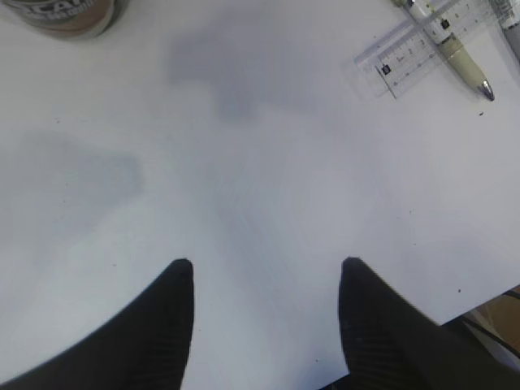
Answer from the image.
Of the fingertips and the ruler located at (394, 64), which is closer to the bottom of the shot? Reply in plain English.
The fingertips are closer to the bottom edge than the ruler located at (394, 64).
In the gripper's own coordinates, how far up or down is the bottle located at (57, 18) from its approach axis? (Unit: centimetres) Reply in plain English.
The up/down offset of the bottle located at (57, 18) from the tool axis, in the gripper's own frame, is 7.7 cm up.
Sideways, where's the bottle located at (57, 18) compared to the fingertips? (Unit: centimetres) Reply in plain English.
Relative to the jaws, the side-to-side position of the bottle located at (57, 18) is 9.6 cm to the left.
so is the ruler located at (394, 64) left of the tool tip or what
No.
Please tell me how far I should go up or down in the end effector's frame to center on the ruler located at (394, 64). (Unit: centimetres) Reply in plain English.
For the arm to point straight at the ruler located at (394, 64), its up/down shift in the gripper frame is 5.0 cm up.
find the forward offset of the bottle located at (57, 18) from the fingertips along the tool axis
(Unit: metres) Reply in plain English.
In the pointing direction, the distance still to close between the jaws and the bottle located at (57, 18) is 0.099 m.
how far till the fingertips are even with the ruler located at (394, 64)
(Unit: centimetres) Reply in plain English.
The approach-axis offset between the TCP and the ruler located at (394, 64) is 17.5 cm.
